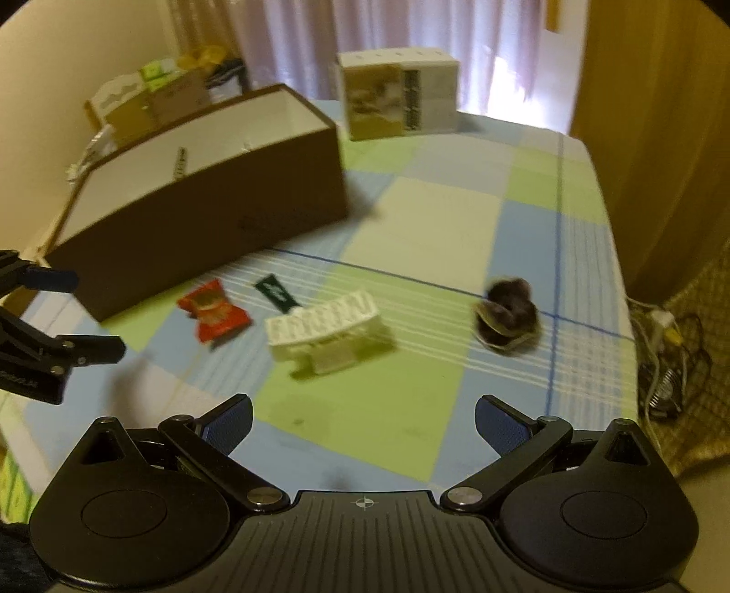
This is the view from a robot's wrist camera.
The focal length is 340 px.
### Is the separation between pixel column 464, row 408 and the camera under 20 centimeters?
No.

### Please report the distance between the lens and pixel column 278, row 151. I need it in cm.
28.6

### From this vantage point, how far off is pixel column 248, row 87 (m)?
1.450

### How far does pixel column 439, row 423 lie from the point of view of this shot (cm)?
23.2

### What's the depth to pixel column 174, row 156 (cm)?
44.7

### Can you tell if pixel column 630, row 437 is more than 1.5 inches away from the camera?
Yes.

